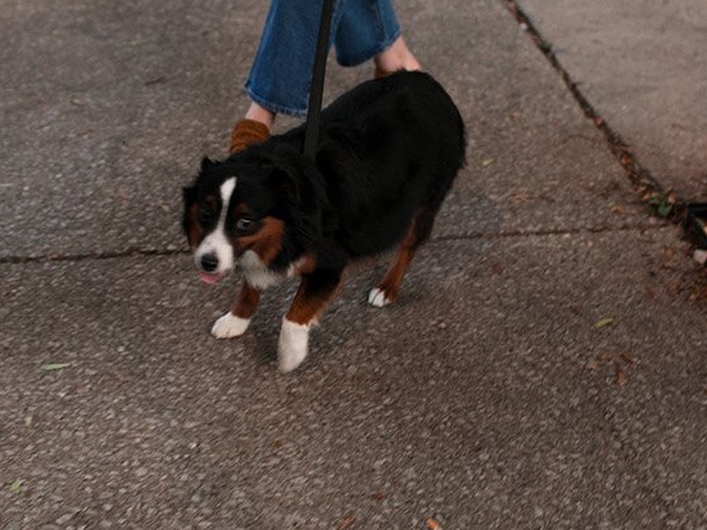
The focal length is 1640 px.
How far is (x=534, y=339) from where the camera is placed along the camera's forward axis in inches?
151

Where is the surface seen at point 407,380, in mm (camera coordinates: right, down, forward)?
(118, 255, 3674)

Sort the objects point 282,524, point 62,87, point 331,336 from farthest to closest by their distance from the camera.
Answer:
point 62,87, point 331,336, point 282,524

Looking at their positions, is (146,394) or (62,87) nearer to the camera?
(146,394)

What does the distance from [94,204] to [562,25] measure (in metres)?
2.04

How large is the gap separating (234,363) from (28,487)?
2.07 feet

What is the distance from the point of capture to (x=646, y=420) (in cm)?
354

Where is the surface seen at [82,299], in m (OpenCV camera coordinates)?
(-0.66, 0.08, 3.96)

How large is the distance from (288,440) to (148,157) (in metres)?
1.49

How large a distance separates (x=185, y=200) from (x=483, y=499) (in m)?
0.84

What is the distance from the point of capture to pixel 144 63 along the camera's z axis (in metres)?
5.36

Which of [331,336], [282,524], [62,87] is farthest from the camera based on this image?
[62,87]

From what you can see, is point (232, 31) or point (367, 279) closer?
point (367, 279)

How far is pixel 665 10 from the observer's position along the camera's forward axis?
19.3 feet

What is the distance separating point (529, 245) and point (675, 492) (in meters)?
1.09

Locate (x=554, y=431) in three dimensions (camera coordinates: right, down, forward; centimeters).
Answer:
(42, 35, 350)

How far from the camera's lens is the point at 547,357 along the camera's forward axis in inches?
148

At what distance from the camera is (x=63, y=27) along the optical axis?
5697mm

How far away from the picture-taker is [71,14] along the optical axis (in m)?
5.83

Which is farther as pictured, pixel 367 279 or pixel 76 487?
pixel 367 279

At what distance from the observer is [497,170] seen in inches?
183

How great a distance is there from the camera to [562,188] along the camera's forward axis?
4.56m

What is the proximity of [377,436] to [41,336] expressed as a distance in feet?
2.82
